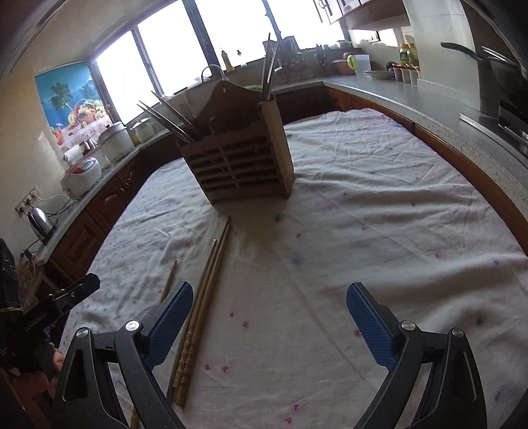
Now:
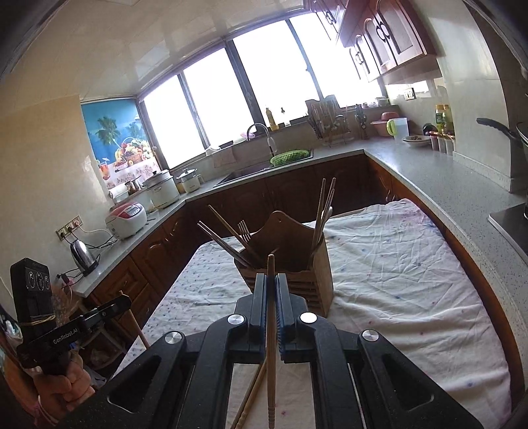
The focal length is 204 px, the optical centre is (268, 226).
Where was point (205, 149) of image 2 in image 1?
[158, 99]
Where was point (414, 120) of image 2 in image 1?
[377, 61]
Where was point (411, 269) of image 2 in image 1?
[382, 152]
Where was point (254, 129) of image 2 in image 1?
[209, 73]
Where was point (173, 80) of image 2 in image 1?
[127, 36]
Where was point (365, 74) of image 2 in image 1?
[327, 17]
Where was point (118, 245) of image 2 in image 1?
[75, 205]
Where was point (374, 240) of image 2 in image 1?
[336, 134]
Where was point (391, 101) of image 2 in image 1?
[354, 44]
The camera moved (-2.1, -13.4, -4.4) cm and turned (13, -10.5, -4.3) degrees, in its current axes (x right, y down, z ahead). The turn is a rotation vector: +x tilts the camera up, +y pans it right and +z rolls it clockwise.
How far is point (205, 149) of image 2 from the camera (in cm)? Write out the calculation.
In image 1: (158, 99)
Lens distortion: too large to triangulate
Estimated depth ≈ 206.0 cm
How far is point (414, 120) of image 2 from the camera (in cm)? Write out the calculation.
In image 1: (377, 61)
Lens distortion: too large to triangulate
Estimated depth ≈ 109.5 cm
